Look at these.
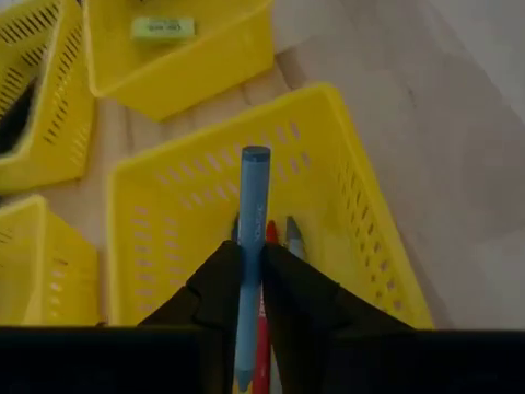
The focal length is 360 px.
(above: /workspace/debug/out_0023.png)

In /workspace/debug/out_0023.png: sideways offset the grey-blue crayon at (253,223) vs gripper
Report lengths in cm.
0.2 cm left, approximately.
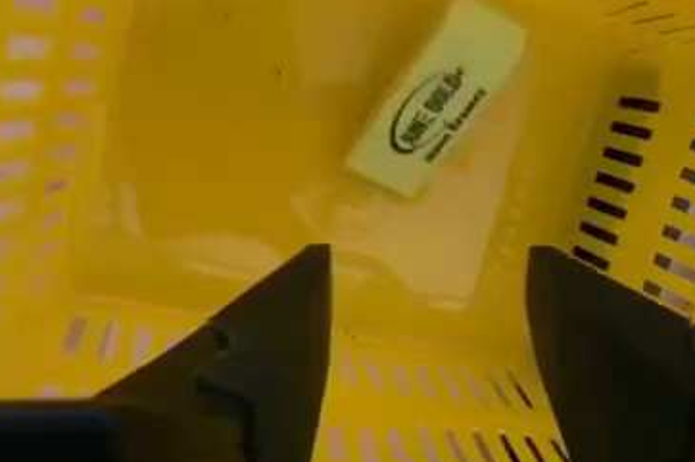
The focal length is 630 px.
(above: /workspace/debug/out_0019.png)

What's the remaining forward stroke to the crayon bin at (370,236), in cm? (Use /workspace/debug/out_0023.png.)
Close to 2.8 cm.
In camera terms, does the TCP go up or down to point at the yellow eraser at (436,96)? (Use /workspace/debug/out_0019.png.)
Up.
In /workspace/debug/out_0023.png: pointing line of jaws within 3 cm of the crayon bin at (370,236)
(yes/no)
No.
